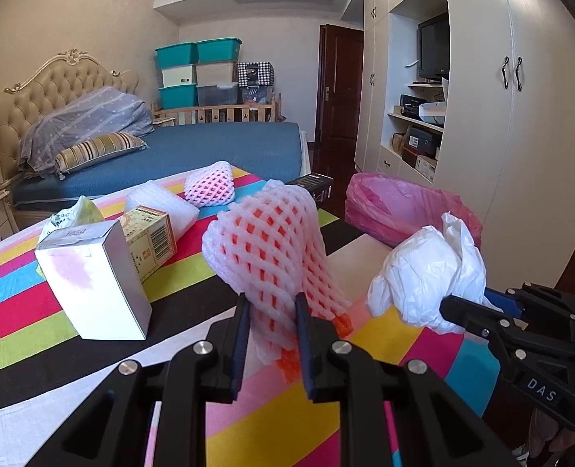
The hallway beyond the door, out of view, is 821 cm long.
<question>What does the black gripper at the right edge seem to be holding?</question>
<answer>A crumpled white plastic bag</answer>
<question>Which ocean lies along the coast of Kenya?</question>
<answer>Kenya's coast lies on the Indian Ocean.</answer>
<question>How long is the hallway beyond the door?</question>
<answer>821 cm</answer>
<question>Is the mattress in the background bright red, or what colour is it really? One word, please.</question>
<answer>Blue</answer>
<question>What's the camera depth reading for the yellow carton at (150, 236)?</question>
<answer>about 211mm</answer>
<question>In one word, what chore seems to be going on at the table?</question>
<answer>Tidying</answer>
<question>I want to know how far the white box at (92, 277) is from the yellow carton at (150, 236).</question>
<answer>about 96mm</answer>
